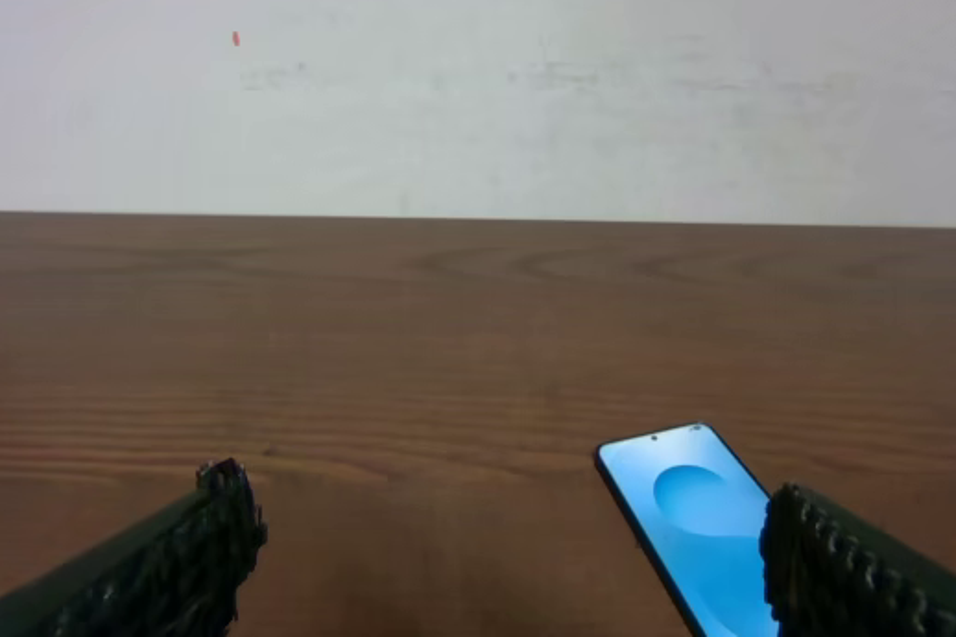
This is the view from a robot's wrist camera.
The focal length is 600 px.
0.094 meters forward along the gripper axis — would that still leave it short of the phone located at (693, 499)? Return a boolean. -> true
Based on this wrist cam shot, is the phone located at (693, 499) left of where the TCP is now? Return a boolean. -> false
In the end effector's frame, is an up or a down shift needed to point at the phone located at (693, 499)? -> down
